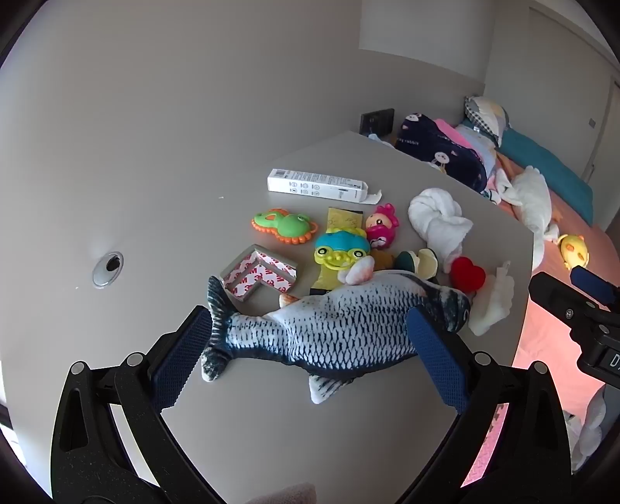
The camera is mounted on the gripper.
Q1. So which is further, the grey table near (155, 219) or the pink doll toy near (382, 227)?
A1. the grey table

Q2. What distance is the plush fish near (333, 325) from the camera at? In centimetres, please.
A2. approximately 17.5 centimetres

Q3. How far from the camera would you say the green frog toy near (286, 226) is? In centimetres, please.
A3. approximately 27.2 centimetres

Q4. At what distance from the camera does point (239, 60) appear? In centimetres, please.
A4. approximately 26.0 centimetres

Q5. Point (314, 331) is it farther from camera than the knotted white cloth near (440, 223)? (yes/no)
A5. no

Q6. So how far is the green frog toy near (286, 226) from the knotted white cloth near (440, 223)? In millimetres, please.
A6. approximately 183 millimetres

